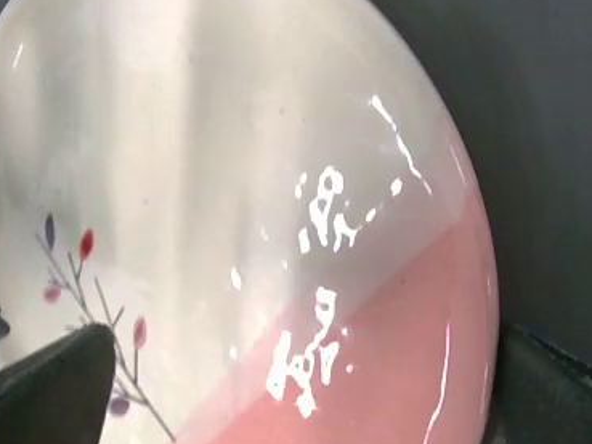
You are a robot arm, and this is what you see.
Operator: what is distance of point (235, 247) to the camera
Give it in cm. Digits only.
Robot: 17.6
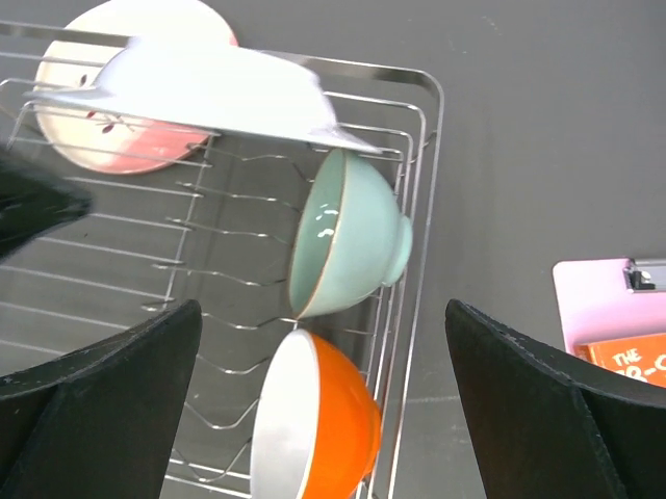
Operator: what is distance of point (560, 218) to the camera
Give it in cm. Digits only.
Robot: 36.0
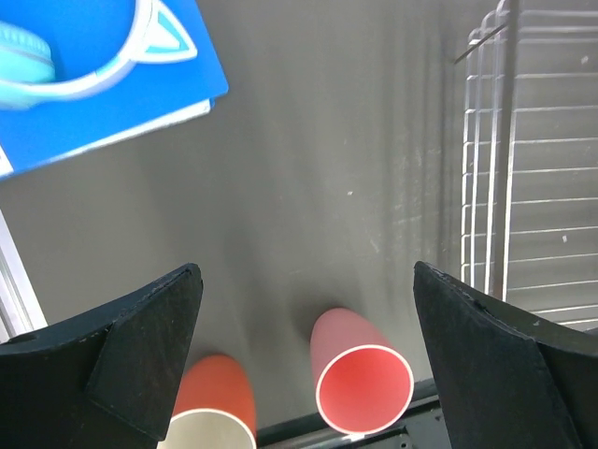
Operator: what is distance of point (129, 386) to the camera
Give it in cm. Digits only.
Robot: 9.1
